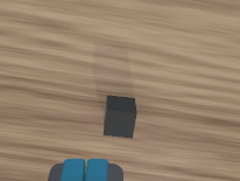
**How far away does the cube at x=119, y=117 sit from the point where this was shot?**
~0.265 meters

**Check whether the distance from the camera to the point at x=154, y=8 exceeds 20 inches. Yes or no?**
no

